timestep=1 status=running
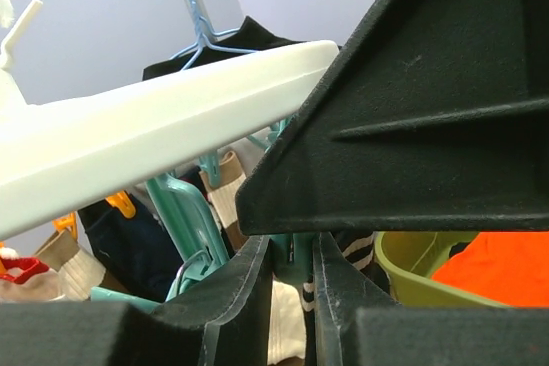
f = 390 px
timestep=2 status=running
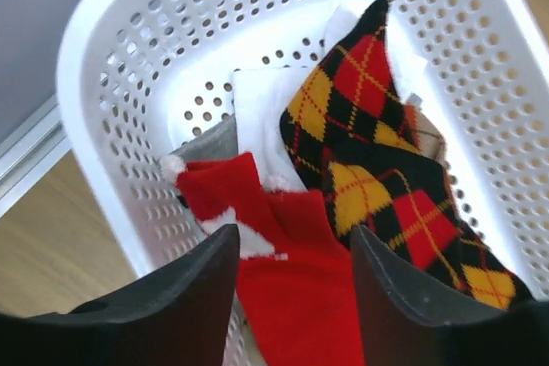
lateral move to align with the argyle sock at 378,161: right: 4.6 cm
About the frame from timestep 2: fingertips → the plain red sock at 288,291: 8.9 cm
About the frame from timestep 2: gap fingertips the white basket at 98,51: 12.5 cm
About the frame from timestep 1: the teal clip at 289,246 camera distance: 12.2 cm
